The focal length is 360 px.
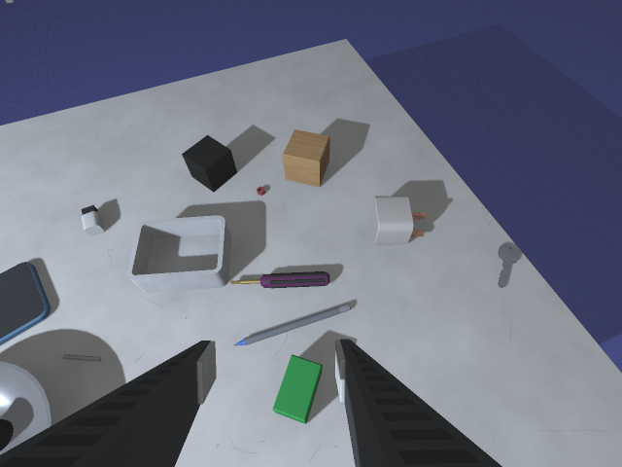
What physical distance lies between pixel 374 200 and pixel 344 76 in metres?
0.271

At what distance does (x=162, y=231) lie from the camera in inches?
15.31

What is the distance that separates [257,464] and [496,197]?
1.318 m

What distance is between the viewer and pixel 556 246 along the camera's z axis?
3.993 feet

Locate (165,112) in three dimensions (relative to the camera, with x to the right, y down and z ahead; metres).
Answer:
(-0.210, -0.175, 0.517)

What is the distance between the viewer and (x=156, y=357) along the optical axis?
334mm

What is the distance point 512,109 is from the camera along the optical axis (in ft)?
5.208

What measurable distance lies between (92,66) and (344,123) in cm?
189.8

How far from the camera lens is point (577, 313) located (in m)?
1.092

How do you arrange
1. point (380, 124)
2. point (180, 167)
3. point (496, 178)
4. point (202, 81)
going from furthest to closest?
point (496, 178), point (202, 81), point (380, 124), point (180, 167)

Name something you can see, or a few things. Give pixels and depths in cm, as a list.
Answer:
- nut [260, 189]: 43.5 cm
- cube [306, 158]: 40.3 cm
- pen [293, 325]: 34.0 cm
- plug [394, 220]: 36.2 cm
- key [507, 261]: 37.6 cm
- screwdriver [290, 279]: 35.8 cm

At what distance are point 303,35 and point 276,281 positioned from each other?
6.353 feet

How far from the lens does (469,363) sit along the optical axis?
1.067ft

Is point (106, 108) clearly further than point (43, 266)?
Yes

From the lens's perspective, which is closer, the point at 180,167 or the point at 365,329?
the point at 365,329

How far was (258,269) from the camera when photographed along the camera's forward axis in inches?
14.98

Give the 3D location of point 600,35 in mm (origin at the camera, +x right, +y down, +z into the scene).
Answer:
(1520, -1040, 1877)

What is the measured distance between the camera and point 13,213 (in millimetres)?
426
